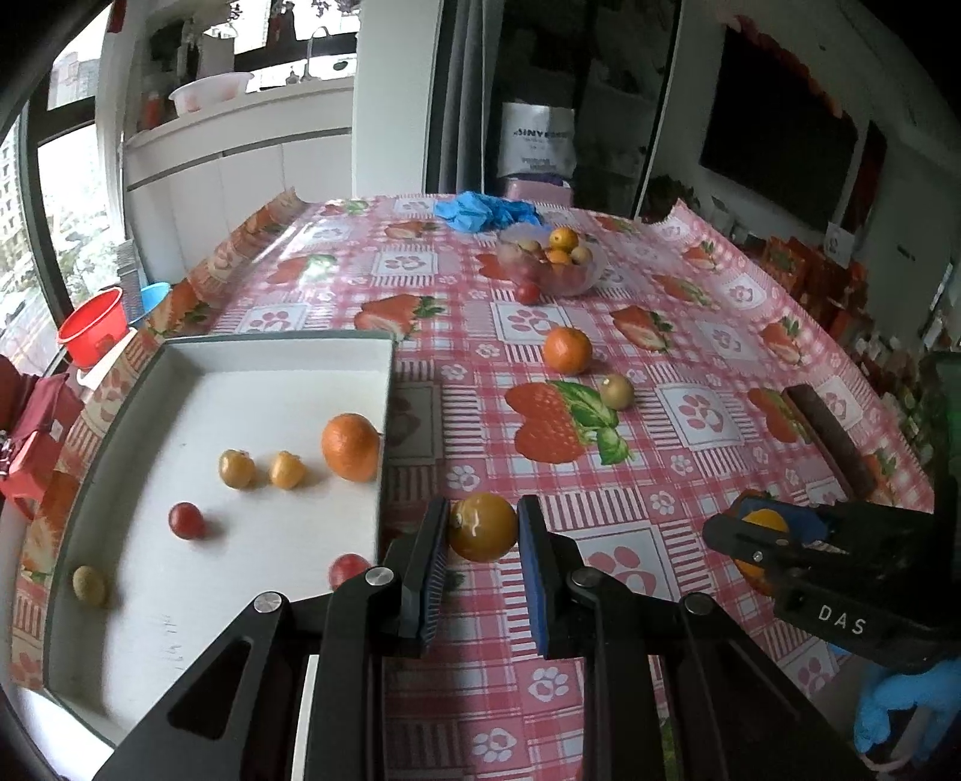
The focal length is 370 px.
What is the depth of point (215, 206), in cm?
106.3
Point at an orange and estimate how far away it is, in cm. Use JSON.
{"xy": [348, 440], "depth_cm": 18.3}
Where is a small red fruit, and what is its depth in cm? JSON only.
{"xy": [185, 519], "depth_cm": 14.7}
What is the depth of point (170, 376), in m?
0.23
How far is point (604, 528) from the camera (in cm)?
20.3
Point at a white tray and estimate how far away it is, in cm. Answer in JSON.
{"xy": [262, 394], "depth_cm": 24.0}
